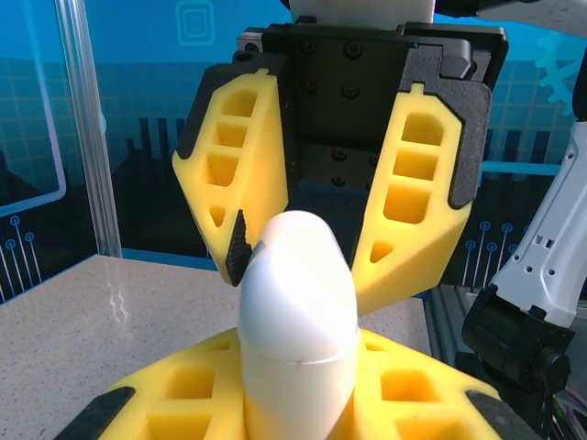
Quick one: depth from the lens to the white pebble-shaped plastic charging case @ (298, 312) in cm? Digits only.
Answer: 5.4
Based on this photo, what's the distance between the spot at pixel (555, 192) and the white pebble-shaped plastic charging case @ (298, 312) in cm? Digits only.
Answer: 38.1
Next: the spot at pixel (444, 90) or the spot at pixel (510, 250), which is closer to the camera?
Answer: spot at pixel (444, 90)
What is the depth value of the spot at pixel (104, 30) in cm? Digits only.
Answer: 70.4
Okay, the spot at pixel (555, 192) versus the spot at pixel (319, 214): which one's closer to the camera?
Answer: spot at pixel (555, 192)
